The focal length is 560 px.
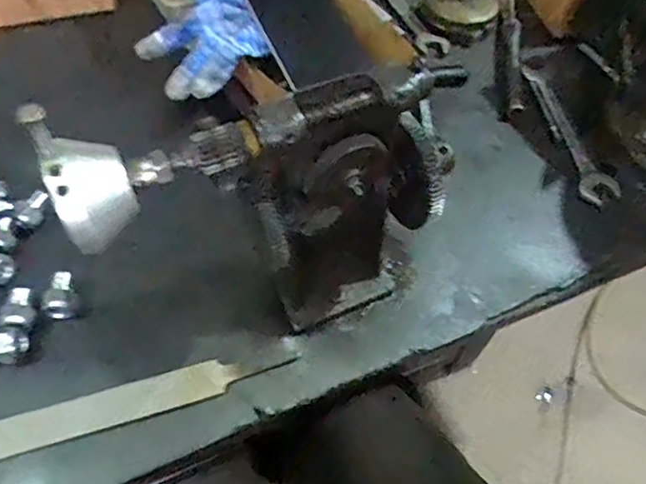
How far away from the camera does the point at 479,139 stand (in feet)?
1.662

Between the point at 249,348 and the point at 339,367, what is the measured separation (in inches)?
2.51

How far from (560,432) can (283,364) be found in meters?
0.818

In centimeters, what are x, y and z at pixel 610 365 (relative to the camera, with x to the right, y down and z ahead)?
(52.6, 22.6, 103.9)

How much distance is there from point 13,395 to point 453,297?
31.6 centimetres

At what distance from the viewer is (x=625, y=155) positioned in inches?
19.69

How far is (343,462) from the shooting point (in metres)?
0.409

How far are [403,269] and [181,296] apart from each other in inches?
6.53

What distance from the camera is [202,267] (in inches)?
16.05

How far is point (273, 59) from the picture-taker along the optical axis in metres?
0.483

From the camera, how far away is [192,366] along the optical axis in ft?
1.228

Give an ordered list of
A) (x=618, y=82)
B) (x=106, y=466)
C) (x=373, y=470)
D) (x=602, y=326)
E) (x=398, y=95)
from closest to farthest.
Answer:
1. (x=398, y=95)
2. (x=106, y=466)
3. (x=373, y=470)
4. (x=618, y=82)
5. (x=602, y=326)

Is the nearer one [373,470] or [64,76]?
[373,470]

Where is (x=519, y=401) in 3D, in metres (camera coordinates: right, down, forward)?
(0.352, 0.287, 1.015)

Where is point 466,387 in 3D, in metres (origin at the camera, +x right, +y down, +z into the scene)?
(0.256, 0.260, 1.009)

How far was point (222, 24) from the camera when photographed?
0.486 meters

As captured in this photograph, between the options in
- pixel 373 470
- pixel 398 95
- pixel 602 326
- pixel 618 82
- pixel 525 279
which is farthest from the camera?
pixel 602 326

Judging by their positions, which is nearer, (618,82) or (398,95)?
(398,95)

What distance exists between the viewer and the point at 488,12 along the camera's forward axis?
56.5 cm

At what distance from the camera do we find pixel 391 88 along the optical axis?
0.967 feet

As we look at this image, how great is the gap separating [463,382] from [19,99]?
81.3cm

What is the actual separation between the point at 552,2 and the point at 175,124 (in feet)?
1.384

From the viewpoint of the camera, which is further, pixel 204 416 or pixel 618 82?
pixel 618 82
